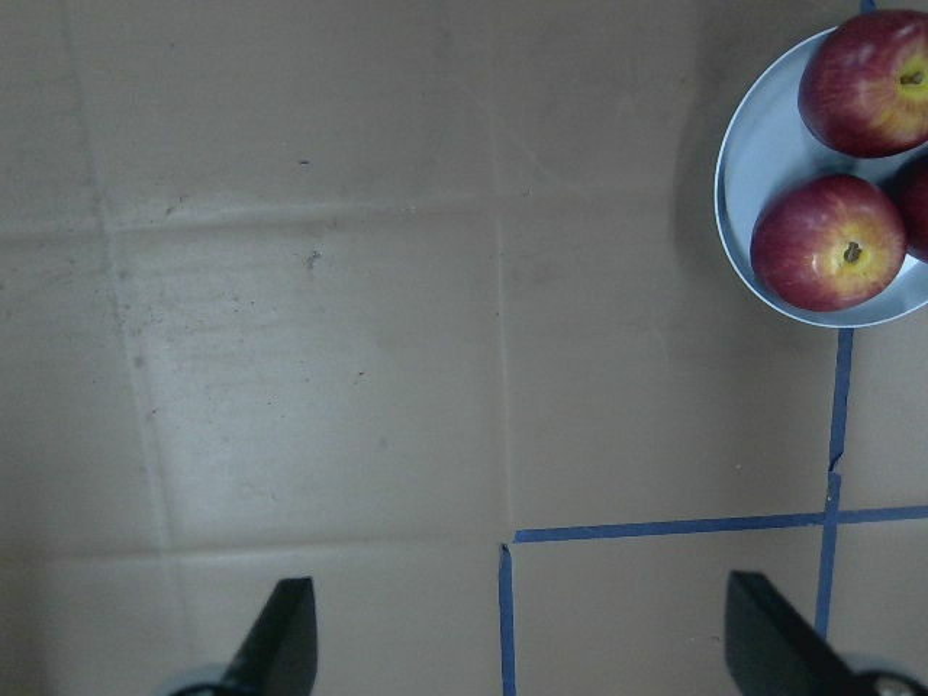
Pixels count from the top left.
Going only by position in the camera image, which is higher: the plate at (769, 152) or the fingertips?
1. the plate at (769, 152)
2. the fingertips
1
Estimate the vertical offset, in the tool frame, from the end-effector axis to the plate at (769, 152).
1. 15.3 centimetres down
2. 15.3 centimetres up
2
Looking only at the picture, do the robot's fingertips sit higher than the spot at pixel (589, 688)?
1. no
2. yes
2
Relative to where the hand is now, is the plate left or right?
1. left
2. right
2
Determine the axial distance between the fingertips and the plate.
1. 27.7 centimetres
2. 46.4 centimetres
1
